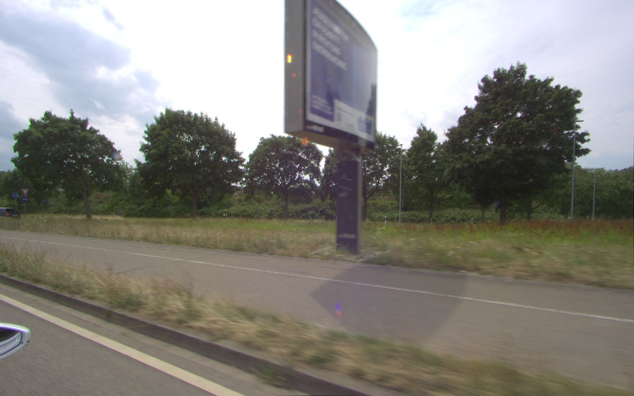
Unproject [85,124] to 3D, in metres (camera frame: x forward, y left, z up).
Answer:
(34.42, 24.69, 8.08)

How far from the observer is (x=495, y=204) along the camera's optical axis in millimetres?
32748

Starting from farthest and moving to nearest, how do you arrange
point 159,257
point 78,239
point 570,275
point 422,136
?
1. point 422,136
2. point 78,239
3. point 159,257
4. point 570,275

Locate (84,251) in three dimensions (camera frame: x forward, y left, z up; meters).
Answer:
(9.36, 6.73, -1.32)

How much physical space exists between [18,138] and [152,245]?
3266cm

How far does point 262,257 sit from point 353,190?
276 centimetres

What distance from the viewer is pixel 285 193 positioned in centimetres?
3995

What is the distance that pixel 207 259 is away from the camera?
7854 mm

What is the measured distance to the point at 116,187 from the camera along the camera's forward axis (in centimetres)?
3757

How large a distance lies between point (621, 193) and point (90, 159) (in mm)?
93666

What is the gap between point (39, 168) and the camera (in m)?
32.5

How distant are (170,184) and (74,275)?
3298 centimetres

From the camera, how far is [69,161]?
127 feet

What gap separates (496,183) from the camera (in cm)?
3168

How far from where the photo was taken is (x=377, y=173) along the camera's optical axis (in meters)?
40.4

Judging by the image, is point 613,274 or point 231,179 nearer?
point 613,274

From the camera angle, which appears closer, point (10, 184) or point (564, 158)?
point (564, 158)

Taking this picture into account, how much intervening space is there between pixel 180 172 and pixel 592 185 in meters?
69.2

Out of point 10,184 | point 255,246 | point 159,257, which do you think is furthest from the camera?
point 10,184

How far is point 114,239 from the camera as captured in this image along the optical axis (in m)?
11.9

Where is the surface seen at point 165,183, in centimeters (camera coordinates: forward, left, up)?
(3621, 1691, 221)

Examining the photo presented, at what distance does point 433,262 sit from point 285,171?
1263 inches
